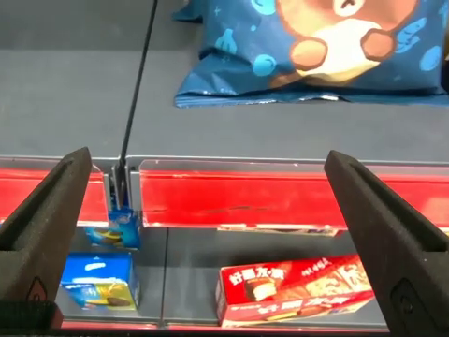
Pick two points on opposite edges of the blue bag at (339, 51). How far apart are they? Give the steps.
Actual span ≈ 16.5 cm
Opposite edges: (200, 53), (443, 51)
Span in pixels = √((443 - 200)² + (53 - 51)²) = 243 px
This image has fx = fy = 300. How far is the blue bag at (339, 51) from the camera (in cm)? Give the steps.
Distance from the camera = focal length · actual span / span in pixels = 300 · 16.5 / 243 = 20.4 cm
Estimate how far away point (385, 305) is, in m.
0.085
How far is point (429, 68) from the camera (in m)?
0.205
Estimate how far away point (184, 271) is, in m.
0.564
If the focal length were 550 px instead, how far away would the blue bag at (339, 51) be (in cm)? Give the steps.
Distance from the camera = focal length · actual span / span in pixels = 550 · 16.5 / 243 = 37.3 cm
